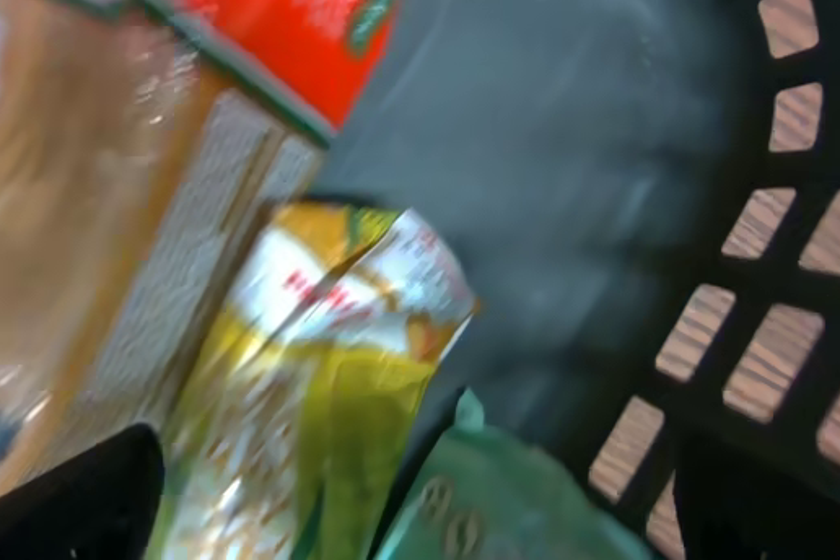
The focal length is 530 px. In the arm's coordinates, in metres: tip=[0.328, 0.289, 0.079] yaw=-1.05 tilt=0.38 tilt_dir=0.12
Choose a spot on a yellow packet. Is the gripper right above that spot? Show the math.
Yellow packet: pixel (326, 365)
Going straight down, the gripper lands at: (386, 398)
Gap right in the image ~ -0.014 m
Gap up in the image ~ 0.009 m
Image right, in the arm's axes = (cos(yaw), sin(yaw)) = (cos(-1.05), sin(-1.05)) = (0.498, -0.867)
Image up, in the arm's axes = (-sin(yaw), cos(yaw)) = (0.867, 0.498)
Move = gap right * image right + gap up * image up = -0.014 * (0.498, -0.867) + 0.009 * (0.867, 0.498) = (0.001, 0.017) m
New position = tip + move = (0.328, 0.289) + (0.001, 0.017) = (0.329, 0.306) m
Length of the move = sqrt(0.001**2 + 0.017**2) = 0.017 m
Lined up (within 0.02 m)? 0.017 < 0.02, so yes
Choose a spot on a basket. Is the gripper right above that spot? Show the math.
Basket: pixel (800, 284)
Going straight down, the gripper lands at: (386, 398)
Gap right in the image ~ 0.096 m
Gap up in the image ~ 0.028 m
Image right, in the arm's axes = (cos(yaw), sin(yaw)) = (cos(-1.05), sin(-1.05)) = (0.498, -0.867)
Image up, in the arm's axes = (-sin(yaw), cos(yaw)) = (0.867, 0.498)
Move = gap right * image right + gap up * image up = 0.096 * (0.498, -0.867) + 0.028 * (0.867, 0.498) = (0.072, -0.069) m
New position = tip + move = (0.328, 0.289) + (0.072, -0.069) = (0.400, 0.220) m
Length of the move = sqrt(0.072**2 + (-0.069)**2) = 0.100 m
Lined up (within 0.02 m)? 0.100 >= 0.02, so no
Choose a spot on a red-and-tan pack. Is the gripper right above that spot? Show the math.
Red-and-tan pack: pixel (100, 218)
Going straight down, the gripper lands at: (386, 398)
Gap right in the image ~ -0.058 m
Gap up in the image ~ 0.042 m
Image right, in the arm's axes = (cos(yaw), sin(yaw)) = (cos(-1.05), sin(-1.05)) = (0.498, -0.867)
Image up, in the arm's axes = (-sin(yaw), cos(yaw)) = (0.867, 0.498)
Move = gap right * image right + gap up * image up = -0.058 * (0.498, -0.867) + 0.042 * (0.867, 0.498) = (0.008, 0.071) m
New position = tip + move = (0.328, 0.289) + (0.008, 0.071) = (0.336, 0.360) m
Length of the move = sqrt(0.008**2 + 0.071**2) = 0.071 m
Lined up (within 0.02 m)? 0.071 >= 0.02, so no
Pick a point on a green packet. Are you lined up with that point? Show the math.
Green packet: pixel (541, 495)
Going straight down, the gripper lands at: (386, 398)
Gap right in the image ~ 0.040 m
Gap up in the image ~ -0.027 m
Image right, in the arm's axes = (cos(yaw), sin(yaw)) = (cos(-1.05), sin(-1.05)) = (0.498, -0.867)
Image up, in the arm's axes = (-sin(yaw), cos(yaw)) = (0.867, 0.498)
Move = gap right * image right + gap up * image up = 0.040 * (0.498, -0.867) + (-0.027) * (0.867, 0.498) = (-0.003, -0.048) m
New position = tip + move = (0.328, 0.289) + (-0.003, -0.048) = (0.325, 0.241) m
Length of the move = sqrt((-0.003)**2 + (-0.048)**2) = 0.048 m
Lined up (within 0.02 m)? 0.048 >= 0.02, so no
